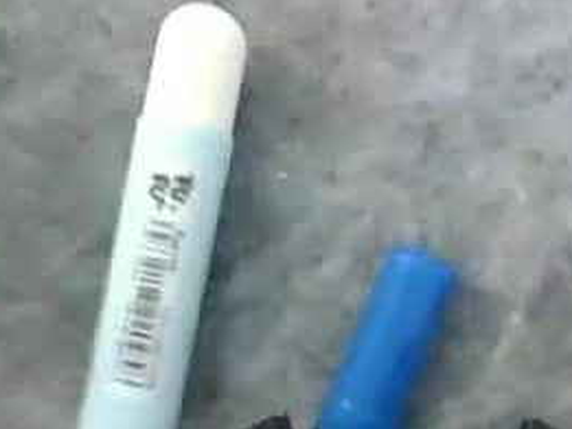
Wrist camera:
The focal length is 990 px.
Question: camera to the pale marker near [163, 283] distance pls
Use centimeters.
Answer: 12.4

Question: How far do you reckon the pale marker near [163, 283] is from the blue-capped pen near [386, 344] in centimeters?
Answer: 2.9

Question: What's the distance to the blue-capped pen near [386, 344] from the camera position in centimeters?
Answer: 12.2

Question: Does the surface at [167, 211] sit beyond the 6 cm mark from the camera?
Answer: yes

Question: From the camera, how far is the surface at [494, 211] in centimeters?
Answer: 12.9

